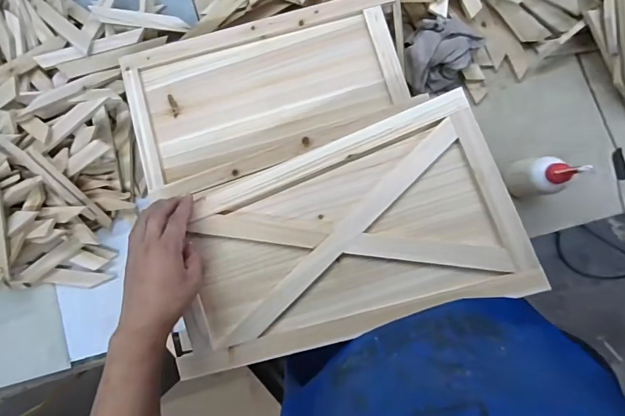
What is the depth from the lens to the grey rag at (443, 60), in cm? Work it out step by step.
Edge pixels: (406, 45), (482, 45)
Physical size parallel to the image plane ≈ 12.5 cm
Size in the image = 482 - 406 = 76 px
Focal length ≈ 410 px
Depth = focal length * physical size / size in the image = 410 * 12.5 / 76 = 67.4 cm
